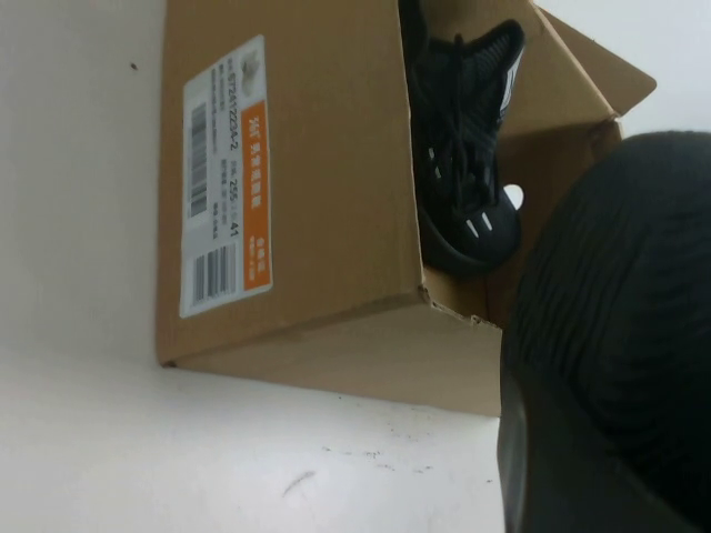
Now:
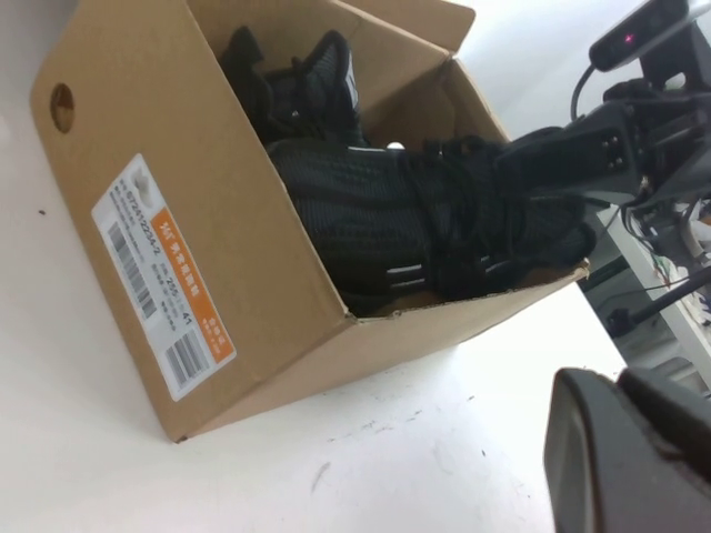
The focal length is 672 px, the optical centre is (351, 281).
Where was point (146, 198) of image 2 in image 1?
[247, 85]
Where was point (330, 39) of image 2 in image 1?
[506, 29]
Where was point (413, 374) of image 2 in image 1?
[439, 425]
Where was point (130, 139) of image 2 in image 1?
[259, 18]
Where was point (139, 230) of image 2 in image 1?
[225, 118]
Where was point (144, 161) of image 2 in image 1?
[264, 45]
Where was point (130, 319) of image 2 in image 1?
[174, 211]
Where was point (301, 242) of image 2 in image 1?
[404, 181]
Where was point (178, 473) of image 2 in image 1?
[148, 400]
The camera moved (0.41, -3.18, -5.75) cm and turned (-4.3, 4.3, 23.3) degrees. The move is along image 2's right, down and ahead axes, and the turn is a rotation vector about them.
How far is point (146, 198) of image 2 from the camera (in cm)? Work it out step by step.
Same point in image 1: (247, 85)
Lens distortion: small
Corrected for the turn = (247, 85) rotated by (4.3, -4.3, -23.3) degrees = (110, 97)
Parallax in y = 97 - 198 = -101 px
Pixels from centre = 97 - 281 = -184 px
Depth = (focal length · move down - pixels from centre · move ahead) / parallax = (672 · (-3.18) - (-184) · (-5.75)) / (-101) = (-2136.96 - 1058) / (-101) = -3194.96 / (-101) = 31.6 cm
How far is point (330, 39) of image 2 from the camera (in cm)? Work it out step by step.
Same point in image 1: (506, 29)
Lens distortion: small
Corrected for the turn = (506, 29) rotated by (4.3, -4.3, -23.3) degrees = (335, -59)
Parallax in y = -59 - 39 = -98 px
Pixels from centre = -59 - 281 = -340 px
Depth = (focal length · move down - pixels from centre · move ahead) / parallax = (672 · (-3.18) - (-340) · (-5.75)) / (-98) = (-2136.96 - 1955) / (-98) = -4091.96 / (-98) = 41.8 cm
